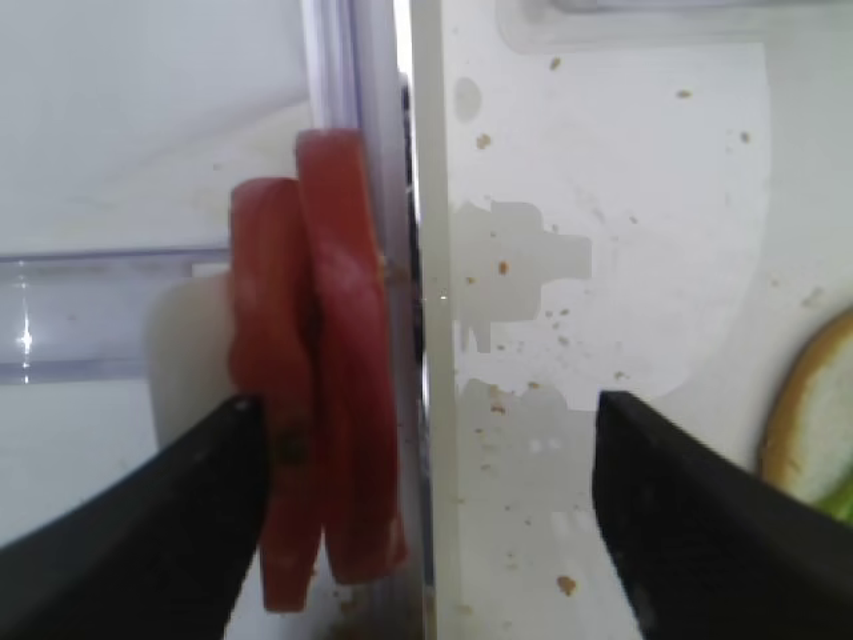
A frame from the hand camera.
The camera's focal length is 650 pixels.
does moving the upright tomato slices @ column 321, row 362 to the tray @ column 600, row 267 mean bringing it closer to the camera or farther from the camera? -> Farther
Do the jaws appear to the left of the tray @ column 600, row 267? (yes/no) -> Yes
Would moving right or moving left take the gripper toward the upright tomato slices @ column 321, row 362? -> Left
